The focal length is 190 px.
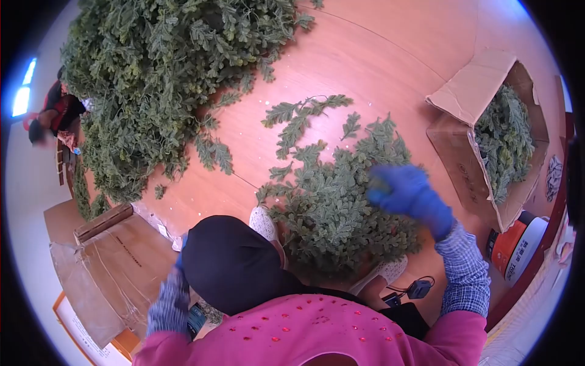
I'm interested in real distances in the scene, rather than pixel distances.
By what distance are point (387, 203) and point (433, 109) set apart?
37.3cm

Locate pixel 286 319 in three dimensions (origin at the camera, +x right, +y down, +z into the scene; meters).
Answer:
(-0.010, 0.178, 0.199)

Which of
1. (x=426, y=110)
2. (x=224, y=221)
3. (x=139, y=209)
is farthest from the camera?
(x=139, y=209)

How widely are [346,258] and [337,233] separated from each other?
0.460 ft

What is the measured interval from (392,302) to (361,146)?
0.602 m

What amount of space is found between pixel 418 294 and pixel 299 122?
2.426 feet

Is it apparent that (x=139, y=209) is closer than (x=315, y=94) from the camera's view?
No

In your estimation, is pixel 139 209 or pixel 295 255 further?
pixel 139 209

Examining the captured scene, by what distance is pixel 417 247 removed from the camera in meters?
0.495

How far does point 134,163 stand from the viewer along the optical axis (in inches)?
20.86

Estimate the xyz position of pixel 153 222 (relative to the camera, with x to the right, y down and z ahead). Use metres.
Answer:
(-0.750, 0.206, 0.776)

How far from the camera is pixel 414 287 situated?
1.703ft

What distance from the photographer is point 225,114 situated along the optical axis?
0.543m

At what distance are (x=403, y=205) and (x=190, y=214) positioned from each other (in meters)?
0.737

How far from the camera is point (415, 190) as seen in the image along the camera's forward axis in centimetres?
24.5

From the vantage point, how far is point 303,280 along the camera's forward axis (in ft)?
1.912

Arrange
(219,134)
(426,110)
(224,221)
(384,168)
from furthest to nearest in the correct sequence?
(219,134) → (426,110) → (384,168) → (224,221)

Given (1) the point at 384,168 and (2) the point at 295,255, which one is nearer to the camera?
(1) the point at 384,168

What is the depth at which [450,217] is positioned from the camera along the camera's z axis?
21.4 cm

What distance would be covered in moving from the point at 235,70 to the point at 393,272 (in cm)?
79.8

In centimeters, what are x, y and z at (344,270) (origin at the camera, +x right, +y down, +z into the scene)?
(14.7, 25.4, 49.4)

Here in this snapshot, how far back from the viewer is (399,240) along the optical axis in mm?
461

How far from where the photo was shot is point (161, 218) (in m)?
0.743
